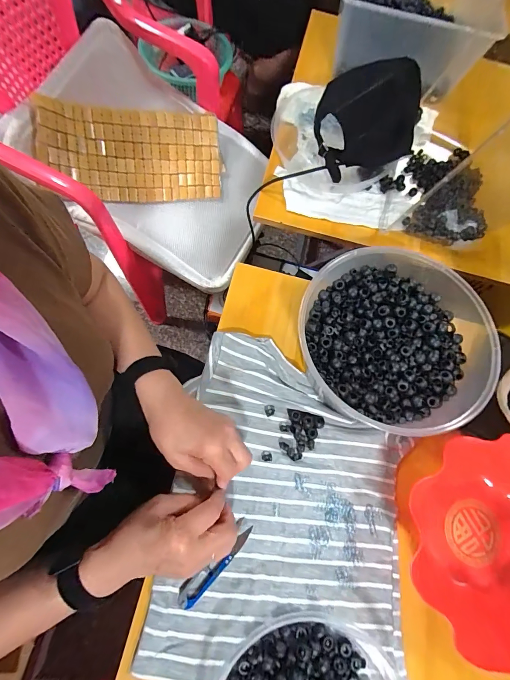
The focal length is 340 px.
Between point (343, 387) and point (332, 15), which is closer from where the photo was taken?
point (343, 387)

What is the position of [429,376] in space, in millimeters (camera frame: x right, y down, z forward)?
(212, 44, 407)

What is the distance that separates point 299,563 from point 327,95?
63.7cm

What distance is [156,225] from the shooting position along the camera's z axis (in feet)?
2.480

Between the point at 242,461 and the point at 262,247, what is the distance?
644 millimetres

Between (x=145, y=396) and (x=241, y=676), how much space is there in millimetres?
300

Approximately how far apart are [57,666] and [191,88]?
4.684 feet

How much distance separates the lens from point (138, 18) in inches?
28.87

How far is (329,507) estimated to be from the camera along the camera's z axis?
0.407m

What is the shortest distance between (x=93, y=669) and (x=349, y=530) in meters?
0.791

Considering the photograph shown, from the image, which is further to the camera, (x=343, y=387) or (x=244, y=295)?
(x=244, y=295)

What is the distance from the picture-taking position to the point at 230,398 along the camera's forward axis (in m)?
0.432

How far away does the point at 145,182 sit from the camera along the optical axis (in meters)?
0.753

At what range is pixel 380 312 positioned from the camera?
0.435 meters

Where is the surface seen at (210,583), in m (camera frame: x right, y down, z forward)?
(-0.049, 0.267, 0.368)

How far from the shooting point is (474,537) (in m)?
0.416

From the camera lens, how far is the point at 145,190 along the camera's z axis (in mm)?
754

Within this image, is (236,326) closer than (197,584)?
No

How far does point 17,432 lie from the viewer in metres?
0.245

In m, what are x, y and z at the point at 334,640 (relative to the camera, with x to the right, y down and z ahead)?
(0.085, 0.322, 0.359)

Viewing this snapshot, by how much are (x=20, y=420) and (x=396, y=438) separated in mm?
409

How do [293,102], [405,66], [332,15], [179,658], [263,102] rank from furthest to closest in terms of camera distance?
[263,102] > [332,15] > [293,102] > [405,66] > [179,658]

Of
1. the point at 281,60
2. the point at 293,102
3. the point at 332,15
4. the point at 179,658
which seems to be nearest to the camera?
the point at 179,658
